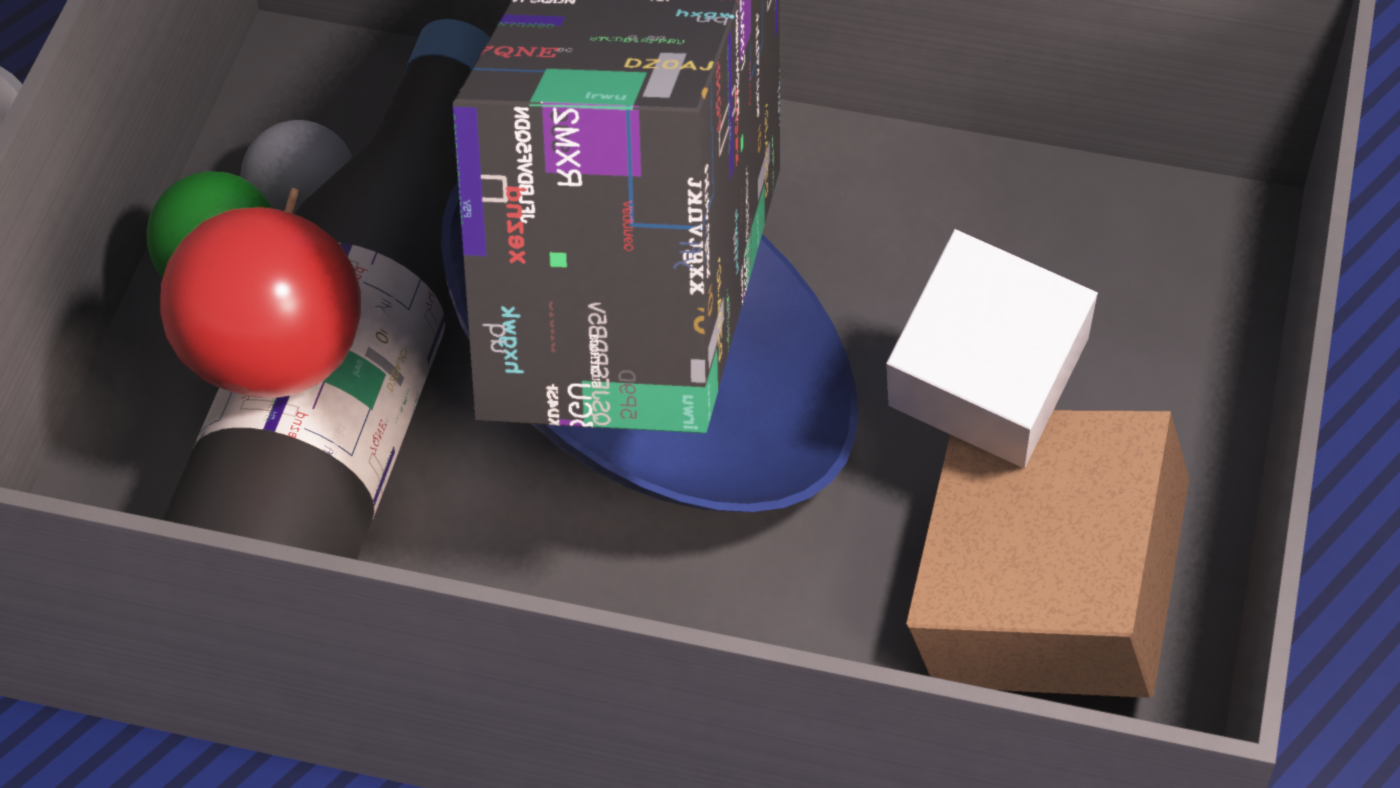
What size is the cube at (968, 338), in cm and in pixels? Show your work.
Actual size: about 5.0 cm
Opposite edges: (912, 312), (1065, 383)
Size in pixels = sqrt((1065 - 912)^2 + (383 - 312)^2) = 169 px
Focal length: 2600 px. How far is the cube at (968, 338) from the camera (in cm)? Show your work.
Depth = focal length * actual size / size in pixels = 2600 * 5.0 / 169 = 76.9 cm
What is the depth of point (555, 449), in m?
0.860
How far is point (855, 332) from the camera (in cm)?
88.6
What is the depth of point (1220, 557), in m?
0.831
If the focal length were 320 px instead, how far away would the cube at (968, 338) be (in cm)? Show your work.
Depth = focal length * actual size / size in pixels = 320 * 5.0 / 169 = 9.5 cm
